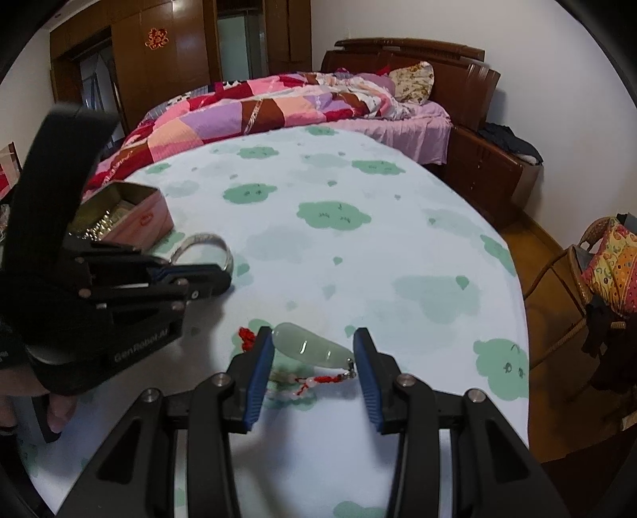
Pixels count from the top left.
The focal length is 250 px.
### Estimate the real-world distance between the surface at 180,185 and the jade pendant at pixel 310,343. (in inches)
11.8 in

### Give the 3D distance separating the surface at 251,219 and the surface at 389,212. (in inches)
5.3 in

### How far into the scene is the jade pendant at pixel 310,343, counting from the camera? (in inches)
4.5 in

